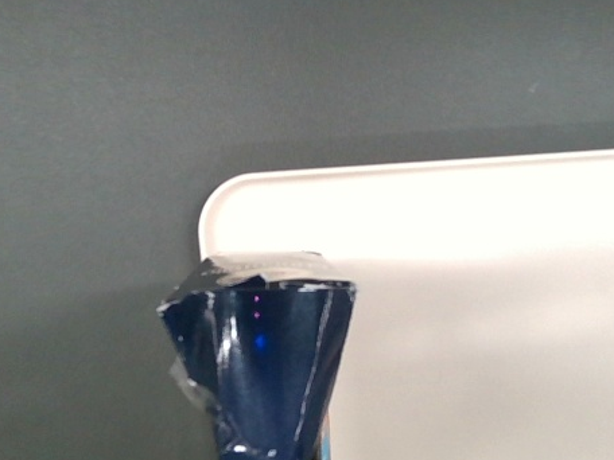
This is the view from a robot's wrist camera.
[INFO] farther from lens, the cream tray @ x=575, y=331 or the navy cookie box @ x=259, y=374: cream tray
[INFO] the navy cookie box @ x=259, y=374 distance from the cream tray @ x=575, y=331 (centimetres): 26.6
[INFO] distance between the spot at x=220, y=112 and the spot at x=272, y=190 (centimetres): 4.8
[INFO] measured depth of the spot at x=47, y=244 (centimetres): 27.0
